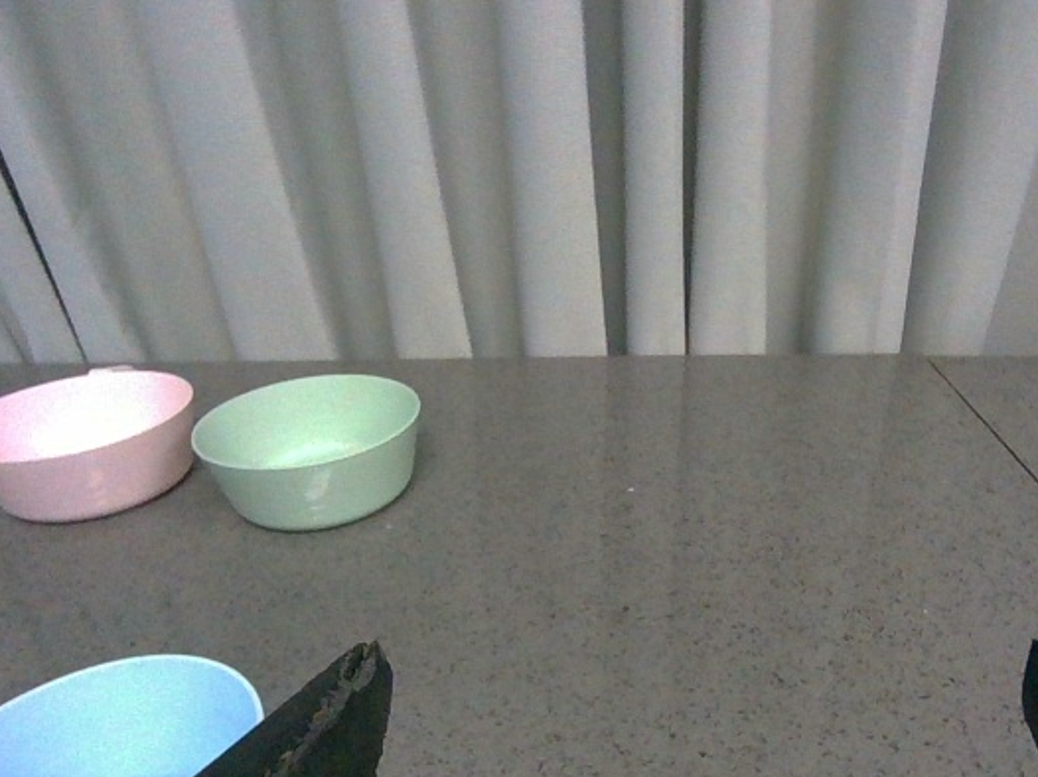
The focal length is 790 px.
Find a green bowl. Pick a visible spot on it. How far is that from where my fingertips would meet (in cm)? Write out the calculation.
Where the fingertips would meet: at (682, 659), depth ≈ 10.0 cm
Green bowl: at (289, 428), depth ≈ 48.0 cm
Ahead = object depth − fingertip depth = 48.0 − 10.0 = 38.0 cm
Right of the fingertips ≈ -21.1 cm
Down from the fingertips ≈ -5.5 cm
Straight-line distance = √(ahead² + right² + down²) = √(38.0² + (-21.1)² + (-5.5)²) = 43.8 cm
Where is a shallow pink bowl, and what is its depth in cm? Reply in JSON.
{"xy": [81, 464], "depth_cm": 40.3}
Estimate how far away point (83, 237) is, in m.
0.60
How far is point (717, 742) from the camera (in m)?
0.29
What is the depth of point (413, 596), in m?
0.36
